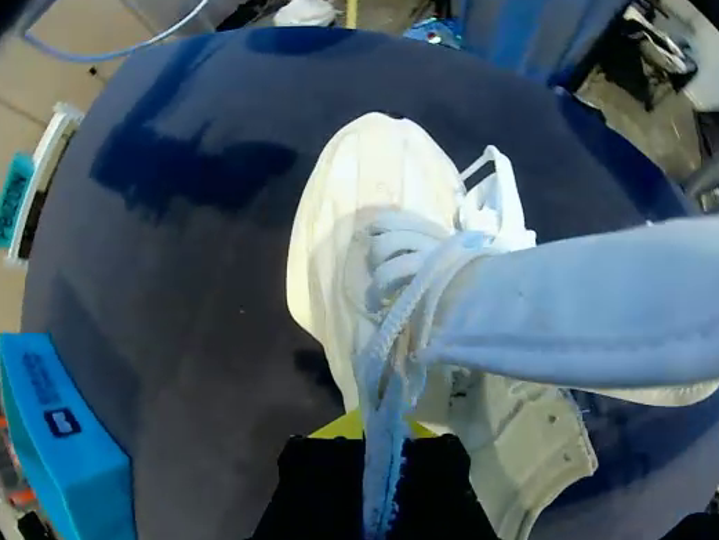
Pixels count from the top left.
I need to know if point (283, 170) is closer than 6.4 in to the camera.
no

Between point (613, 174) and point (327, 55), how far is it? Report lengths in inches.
13.7 in

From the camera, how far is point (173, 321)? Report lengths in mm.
257 mm

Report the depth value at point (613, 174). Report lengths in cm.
20.8 cm

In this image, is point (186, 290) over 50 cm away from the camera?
no

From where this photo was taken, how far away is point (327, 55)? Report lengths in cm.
28.2 cm

